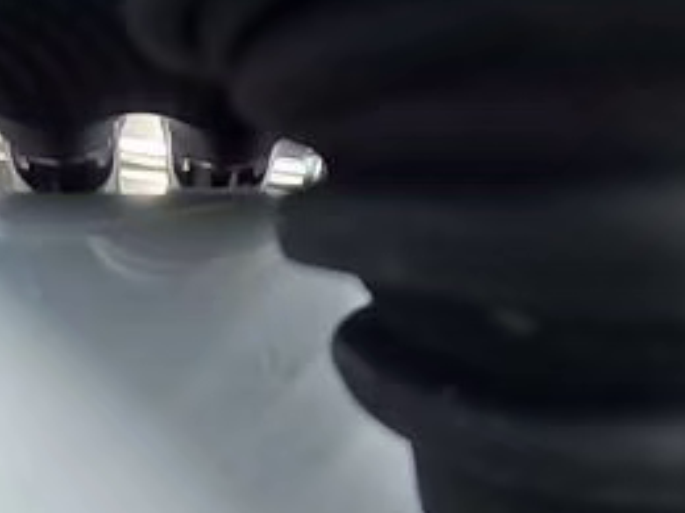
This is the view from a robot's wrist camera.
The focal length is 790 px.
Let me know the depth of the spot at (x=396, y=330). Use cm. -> approximately 6.2 centimeters
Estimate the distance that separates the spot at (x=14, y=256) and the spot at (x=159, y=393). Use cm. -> approximately 2.3 centimeters
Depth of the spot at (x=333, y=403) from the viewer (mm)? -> approximately 80 millimeters
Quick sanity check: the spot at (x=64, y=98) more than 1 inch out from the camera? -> yes
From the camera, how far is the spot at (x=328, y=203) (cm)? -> approximately 6.3 centimeters
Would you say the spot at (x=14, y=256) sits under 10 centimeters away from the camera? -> yes
